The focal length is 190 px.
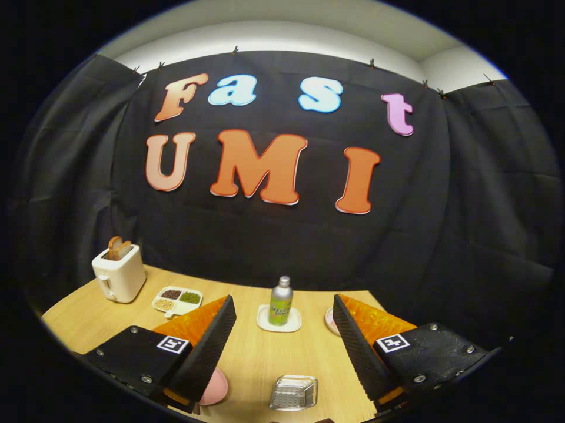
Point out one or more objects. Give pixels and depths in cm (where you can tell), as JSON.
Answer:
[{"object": "wooden table", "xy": [257, 359], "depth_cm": 33.2}, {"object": "cream toaster", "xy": [119, 273]}, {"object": "small white coaster", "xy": [295, 322], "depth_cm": 50.2}, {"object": "wire cutlery holder", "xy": [293, 393]}, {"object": "pink plate", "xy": [215, 388]}]

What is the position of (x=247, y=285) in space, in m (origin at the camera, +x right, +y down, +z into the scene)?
(-0.165, 0.396, 0.826)

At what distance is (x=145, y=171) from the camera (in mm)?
765

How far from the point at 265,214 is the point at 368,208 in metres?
0.424

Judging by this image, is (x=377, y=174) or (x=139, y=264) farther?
(x=377, y=174)

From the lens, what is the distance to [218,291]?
0.649 metres

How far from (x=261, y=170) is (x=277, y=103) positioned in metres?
0.341

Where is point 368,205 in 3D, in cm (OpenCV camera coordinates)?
(35.4, -3.2, 74.0)

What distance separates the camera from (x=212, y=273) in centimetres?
83.3

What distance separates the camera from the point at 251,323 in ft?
1.602

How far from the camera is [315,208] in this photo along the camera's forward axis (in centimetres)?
75.1

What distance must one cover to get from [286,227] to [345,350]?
0.558 m

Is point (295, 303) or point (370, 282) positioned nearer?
point (295, 303)

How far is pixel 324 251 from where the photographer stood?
0.781 metres

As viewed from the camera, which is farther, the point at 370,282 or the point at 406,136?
the point at 370,282

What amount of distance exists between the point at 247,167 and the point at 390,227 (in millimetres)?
672

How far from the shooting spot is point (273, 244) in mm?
786

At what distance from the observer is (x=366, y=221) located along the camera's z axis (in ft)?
2.461
